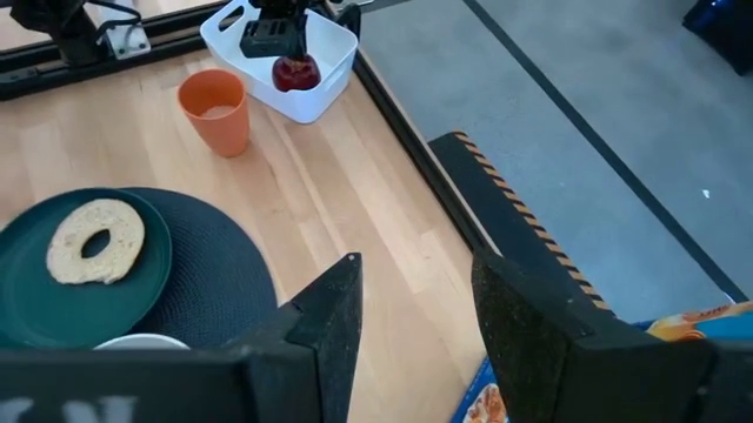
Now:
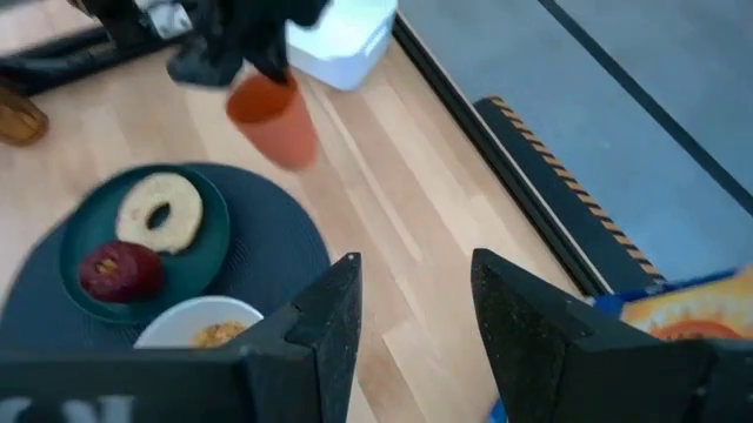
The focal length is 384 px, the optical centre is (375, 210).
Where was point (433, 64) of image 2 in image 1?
[390, 102]
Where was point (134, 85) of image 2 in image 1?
[84, 105]
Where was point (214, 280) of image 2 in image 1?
[148, 315]
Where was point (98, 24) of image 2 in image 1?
[49, 41]
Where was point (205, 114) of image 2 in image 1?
[156, 139]
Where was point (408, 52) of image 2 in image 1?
[367, 89]
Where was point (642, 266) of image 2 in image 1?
[594, 301]
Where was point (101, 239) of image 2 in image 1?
[25, 267]
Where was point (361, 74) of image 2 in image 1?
[320, 108]
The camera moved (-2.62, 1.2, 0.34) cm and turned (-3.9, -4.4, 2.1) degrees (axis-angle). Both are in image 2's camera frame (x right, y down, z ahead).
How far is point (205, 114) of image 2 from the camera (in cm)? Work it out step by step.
Same point in image 1: (156, 139)
Lens distortion: small
With the camera's turn undone = (156, 139) rotated by (3.9, 4.4, -2.1) degrees = (188, 122)
Parallax in x = 188 - 205 = -17 px
Pixels from centre = 188 - 375 = -187 px
Depth = (focal length * move right - pixels from centre * move ahead) / parallax = (384 * (-2.62) - (-187) * 0.34) / (-17) = (-1006.08 - (-63.58)) / (-17) = -942.5 / (-17) = 55.4 cm
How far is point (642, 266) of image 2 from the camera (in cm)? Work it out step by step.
Same point in image 1: (594, 301)
Lens distortion: small
With the camera's turn undone = (594, 301) rotated by (3.9, 4.4, -2.1) degrees = (635, 269)
Parallax in x = 635 - 642 = -7 px, too small to triangulate
Estimated depth ≈ 137.3 cm
